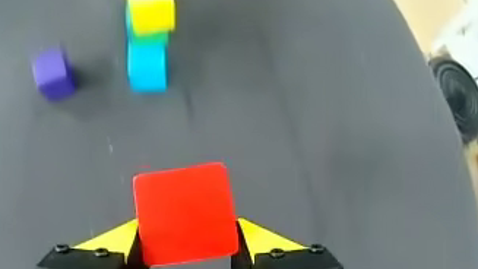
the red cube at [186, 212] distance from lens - 9.8 centimetres
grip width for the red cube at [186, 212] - 3.2 centimetres
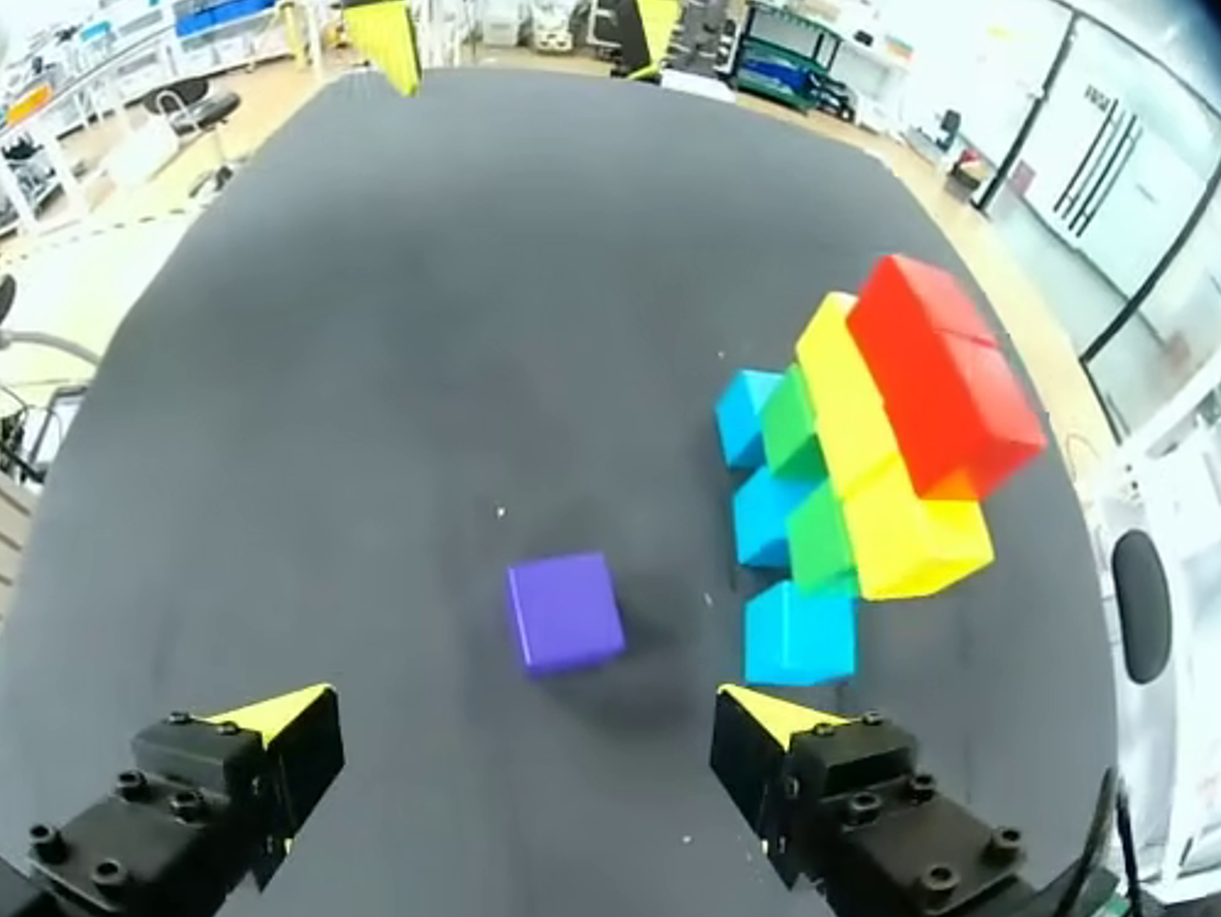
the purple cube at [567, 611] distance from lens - 14.6 centimetres
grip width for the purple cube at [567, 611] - 3.0 centimetres
